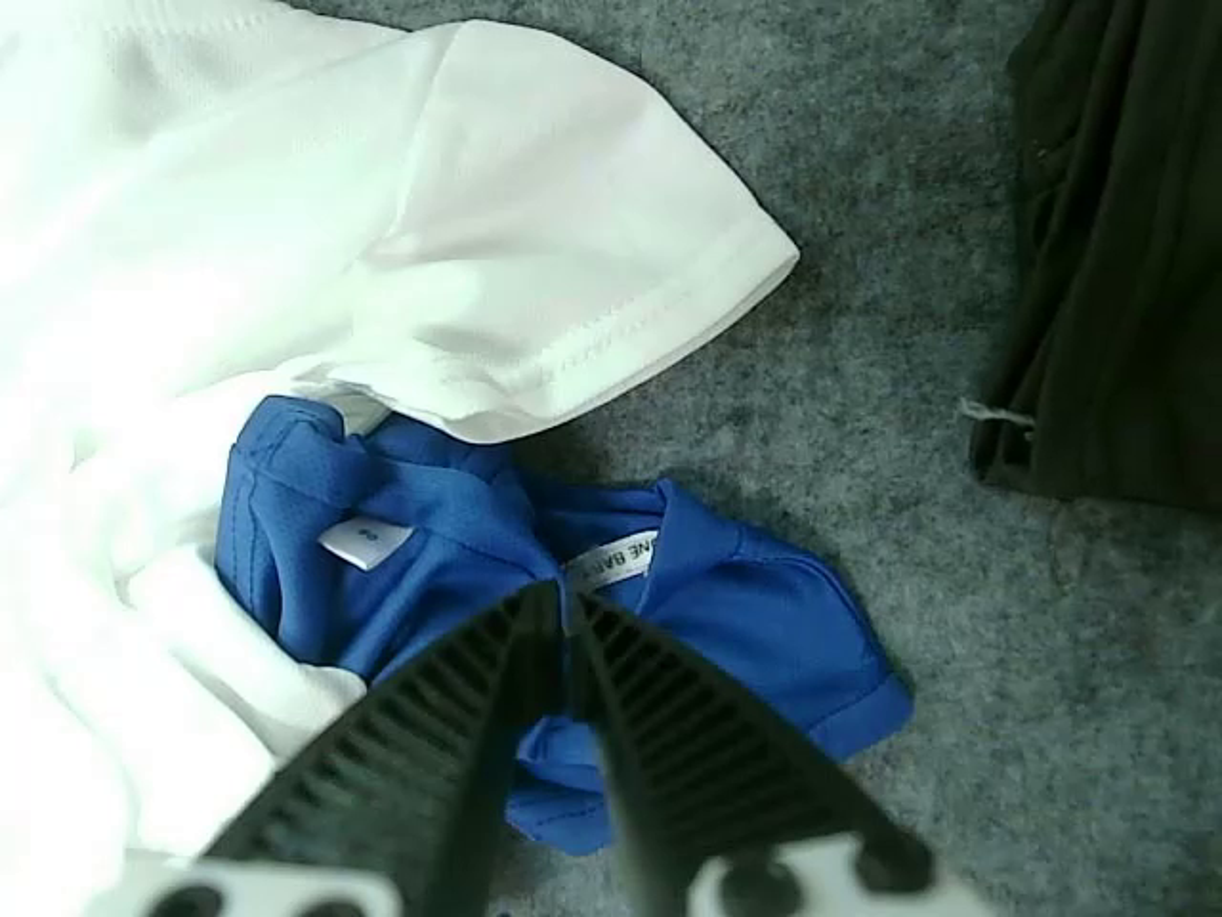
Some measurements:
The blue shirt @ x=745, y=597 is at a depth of 0.22 m.
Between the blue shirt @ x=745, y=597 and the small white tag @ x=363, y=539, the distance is 0.09 m.
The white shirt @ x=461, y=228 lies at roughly 0.21 m from the camera.
